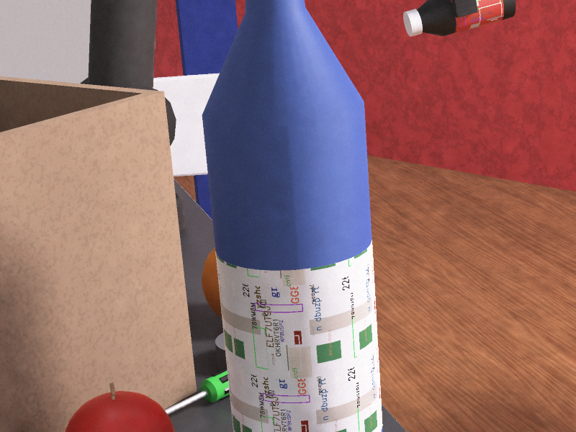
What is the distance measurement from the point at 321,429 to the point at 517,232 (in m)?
3.324

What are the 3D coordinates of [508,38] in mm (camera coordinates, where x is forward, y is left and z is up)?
(4298, -832, 669)

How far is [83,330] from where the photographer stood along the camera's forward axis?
731mm

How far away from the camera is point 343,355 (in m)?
0.620

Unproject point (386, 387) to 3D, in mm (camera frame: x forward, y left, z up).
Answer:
(2813, -243, -424)

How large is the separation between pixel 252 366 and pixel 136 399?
3.67 inches

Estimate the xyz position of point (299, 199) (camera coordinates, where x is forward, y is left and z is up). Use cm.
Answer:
(58.7, -0.6, 0.8)

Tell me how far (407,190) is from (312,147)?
152.86 inches

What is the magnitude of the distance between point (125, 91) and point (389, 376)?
2189mm

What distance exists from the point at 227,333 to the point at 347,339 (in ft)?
0.224

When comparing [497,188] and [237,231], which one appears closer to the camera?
[237,231]

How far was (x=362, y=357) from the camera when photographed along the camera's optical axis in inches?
24.81

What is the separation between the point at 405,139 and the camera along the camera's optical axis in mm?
4817

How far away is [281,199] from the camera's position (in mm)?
587

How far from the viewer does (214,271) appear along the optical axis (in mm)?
905

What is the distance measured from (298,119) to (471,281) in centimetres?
294.6

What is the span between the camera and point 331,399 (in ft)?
2.046

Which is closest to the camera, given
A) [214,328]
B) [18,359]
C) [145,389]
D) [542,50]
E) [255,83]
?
[255,83]

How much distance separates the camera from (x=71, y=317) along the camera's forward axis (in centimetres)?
72.2

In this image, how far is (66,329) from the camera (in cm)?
72.0

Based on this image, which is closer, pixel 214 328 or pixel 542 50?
pixel 214 328

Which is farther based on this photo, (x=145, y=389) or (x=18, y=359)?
(x=145, y=389)

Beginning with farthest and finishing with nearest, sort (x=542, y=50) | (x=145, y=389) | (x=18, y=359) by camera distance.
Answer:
(x=542, y=50) → (x=145, y=389) → (x=18, y=359)
